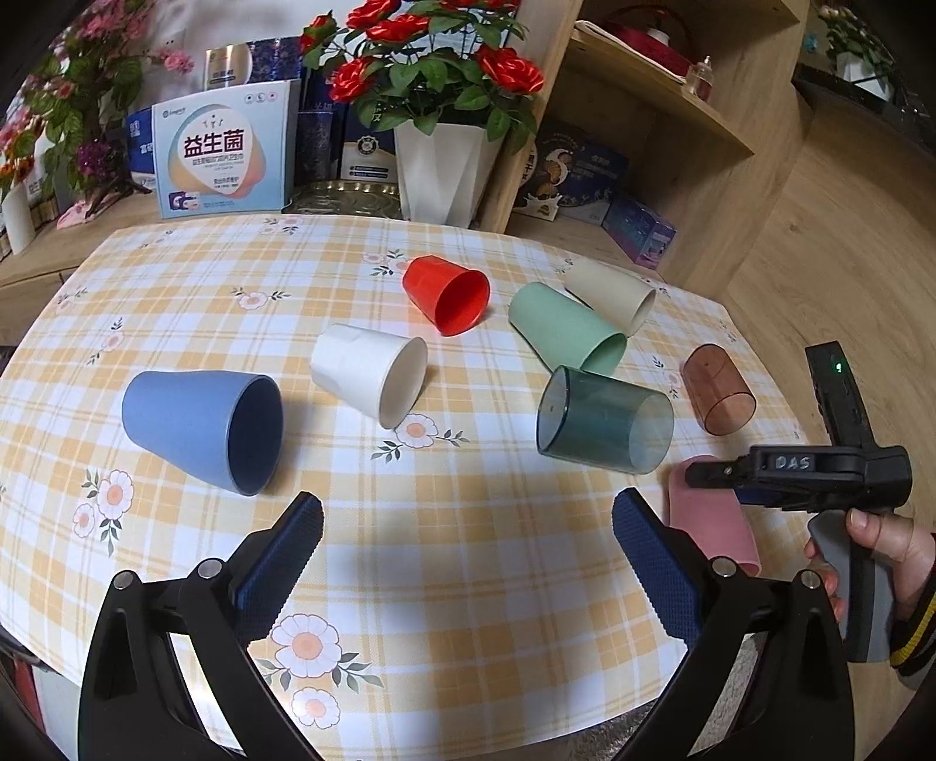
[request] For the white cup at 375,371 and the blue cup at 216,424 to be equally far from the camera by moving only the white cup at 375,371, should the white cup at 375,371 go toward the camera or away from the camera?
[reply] toward the camera
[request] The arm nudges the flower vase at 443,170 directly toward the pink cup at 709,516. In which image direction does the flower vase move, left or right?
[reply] right
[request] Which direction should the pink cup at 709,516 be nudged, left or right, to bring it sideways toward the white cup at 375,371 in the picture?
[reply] left
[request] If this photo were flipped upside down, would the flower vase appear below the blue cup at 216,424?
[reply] yes
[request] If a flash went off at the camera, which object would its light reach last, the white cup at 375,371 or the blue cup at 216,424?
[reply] the white cup
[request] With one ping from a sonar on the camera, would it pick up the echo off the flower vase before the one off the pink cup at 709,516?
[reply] no
